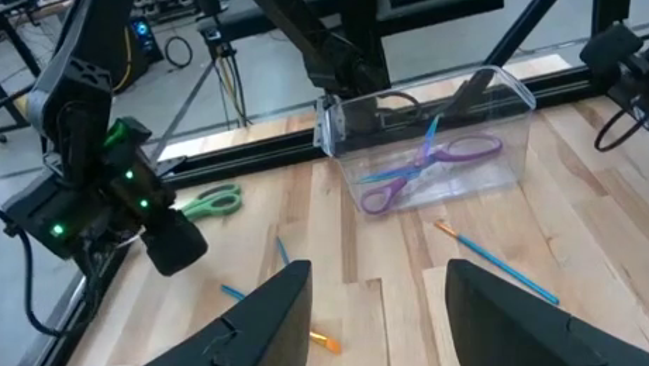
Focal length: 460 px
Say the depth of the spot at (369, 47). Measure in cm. 111.8
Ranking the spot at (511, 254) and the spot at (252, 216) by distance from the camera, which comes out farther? spot at (252, 216)
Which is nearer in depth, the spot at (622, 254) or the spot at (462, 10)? spot at (622, 254)
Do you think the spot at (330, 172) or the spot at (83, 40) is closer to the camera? spot at (83, 40)
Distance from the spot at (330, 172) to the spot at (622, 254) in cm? 39.7
